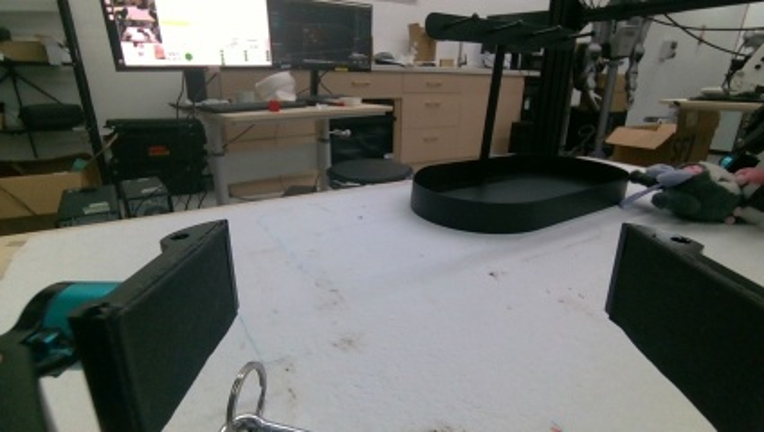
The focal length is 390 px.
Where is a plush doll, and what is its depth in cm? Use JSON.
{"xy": [696, 189], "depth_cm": 39.0}
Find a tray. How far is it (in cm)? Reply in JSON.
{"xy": [510, 182], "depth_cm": 52.9}
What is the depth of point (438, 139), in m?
3.19
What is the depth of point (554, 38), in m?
0.47
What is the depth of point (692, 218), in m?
0.41
